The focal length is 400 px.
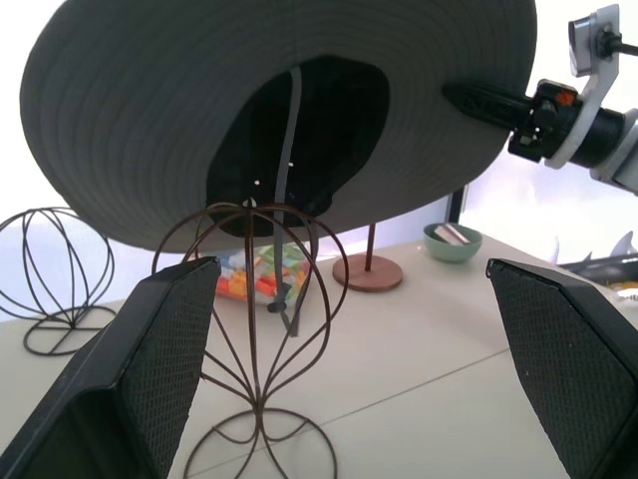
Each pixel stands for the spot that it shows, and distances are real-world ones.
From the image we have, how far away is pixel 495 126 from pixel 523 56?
0.166ft

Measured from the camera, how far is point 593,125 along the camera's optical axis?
0.290m

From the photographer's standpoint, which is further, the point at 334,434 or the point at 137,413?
the point at 334,434

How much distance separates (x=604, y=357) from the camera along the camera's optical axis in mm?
64

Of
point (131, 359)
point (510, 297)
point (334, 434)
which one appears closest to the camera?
point (131, 359)

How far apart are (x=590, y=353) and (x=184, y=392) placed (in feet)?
0.249

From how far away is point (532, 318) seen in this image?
8.4cm

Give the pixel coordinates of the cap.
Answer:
[150, 130]

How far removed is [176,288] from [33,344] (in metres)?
0.581

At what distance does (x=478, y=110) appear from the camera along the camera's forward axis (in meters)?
0.280

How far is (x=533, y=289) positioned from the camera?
8.3 centimetres

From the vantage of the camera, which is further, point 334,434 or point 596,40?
point 334,434

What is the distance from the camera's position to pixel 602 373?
0.064 meters

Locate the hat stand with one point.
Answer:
[261,330]

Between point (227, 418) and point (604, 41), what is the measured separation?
1.525 ft

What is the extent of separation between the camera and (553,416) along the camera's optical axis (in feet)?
0.254

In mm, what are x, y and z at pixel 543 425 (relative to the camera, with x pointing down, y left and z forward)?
(39, -47, 81)

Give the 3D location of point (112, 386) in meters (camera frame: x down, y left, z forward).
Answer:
(0.021, 0.030, 0.056)

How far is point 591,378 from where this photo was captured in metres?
0.067
